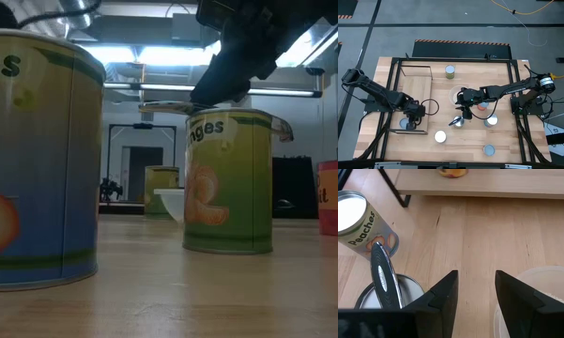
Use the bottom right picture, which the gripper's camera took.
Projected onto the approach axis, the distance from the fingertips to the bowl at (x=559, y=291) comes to 8.7 cm.
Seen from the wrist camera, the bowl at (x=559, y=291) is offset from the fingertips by 12.4 cm to the right.
